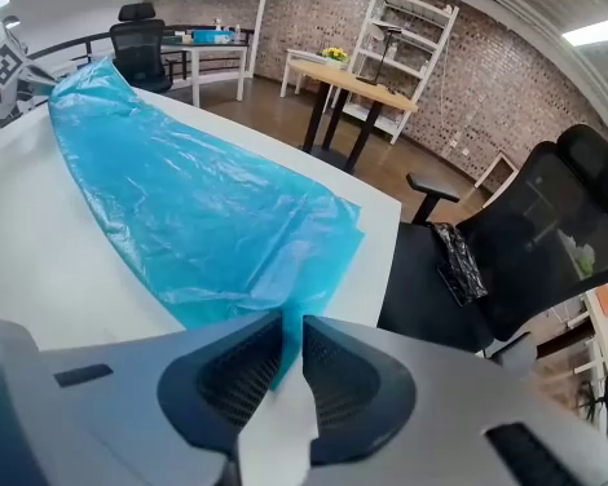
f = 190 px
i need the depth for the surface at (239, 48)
The camera is 5.0 feet from the surface at (239, 48).
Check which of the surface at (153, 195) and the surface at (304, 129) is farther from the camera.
Looks like the surface at (304, 129).
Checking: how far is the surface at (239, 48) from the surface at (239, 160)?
About 8.6 feet.
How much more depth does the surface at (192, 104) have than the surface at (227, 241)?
The surface at (192, 104) is 5.6 feet farther back.
